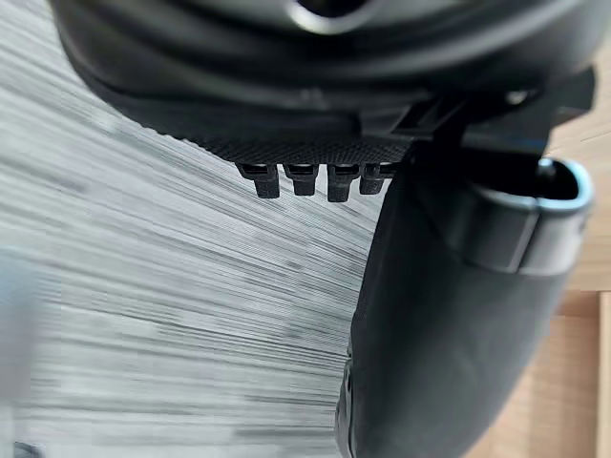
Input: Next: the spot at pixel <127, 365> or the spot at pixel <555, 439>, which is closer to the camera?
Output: spot at pixel <127, 365>
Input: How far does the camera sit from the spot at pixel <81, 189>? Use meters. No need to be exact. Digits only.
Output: 0.48
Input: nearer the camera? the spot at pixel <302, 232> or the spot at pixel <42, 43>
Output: spot at pixel <42, 43>
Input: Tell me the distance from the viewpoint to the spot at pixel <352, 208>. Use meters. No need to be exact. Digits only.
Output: 0.85
